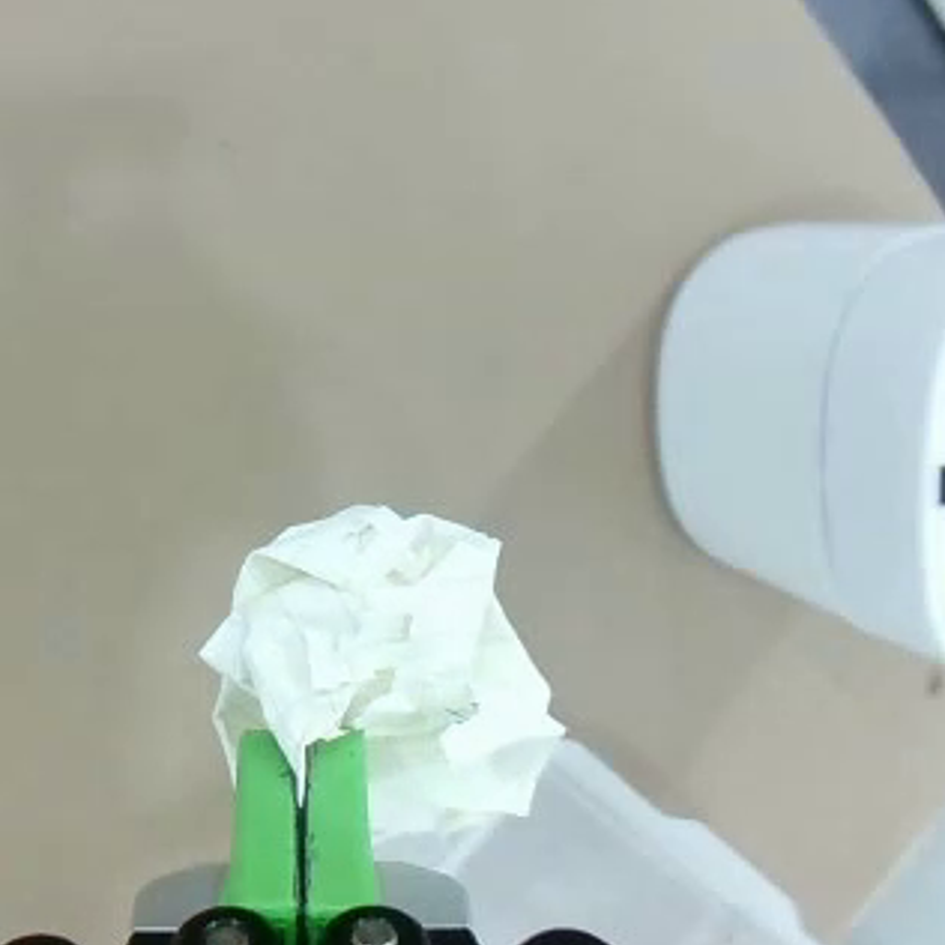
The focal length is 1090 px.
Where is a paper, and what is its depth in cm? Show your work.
Pixel: (369, 623)
Edge pixels: (320, 522), (422, 828)
Span in the image = sqrt((422 - 320)^2 + (828 - 522)^2) = 323 px
Actual span: about 4.4 cm
Distance from the camera = focal length * actual span / span in the image = 1090 * 4.4 / 323 = 14.8 cm
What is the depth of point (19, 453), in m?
0.320
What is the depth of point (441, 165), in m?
0.336
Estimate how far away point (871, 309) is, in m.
0.273
